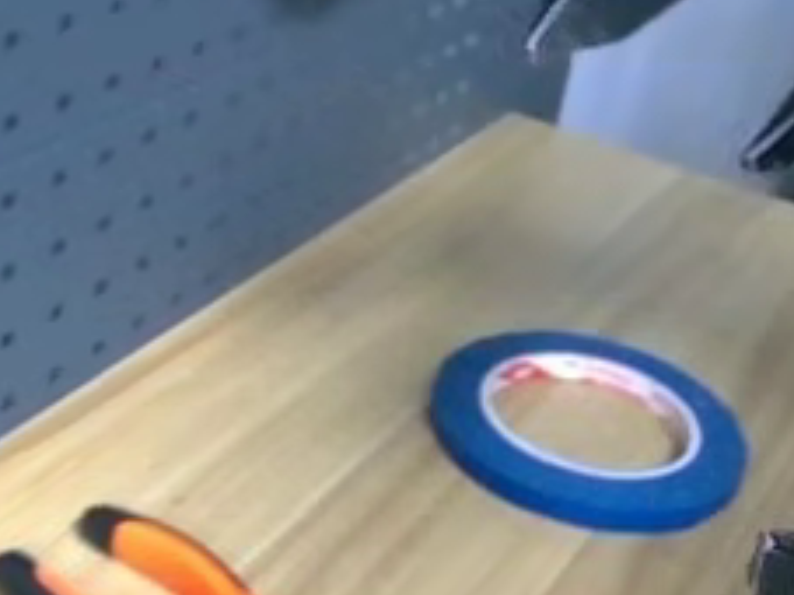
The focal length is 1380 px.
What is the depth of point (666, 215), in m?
0.66
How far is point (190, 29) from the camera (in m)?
0.46
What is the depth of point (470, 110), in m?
0.69
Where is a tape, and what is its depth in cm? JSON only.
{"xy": [606, 498], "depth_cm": 45.2}
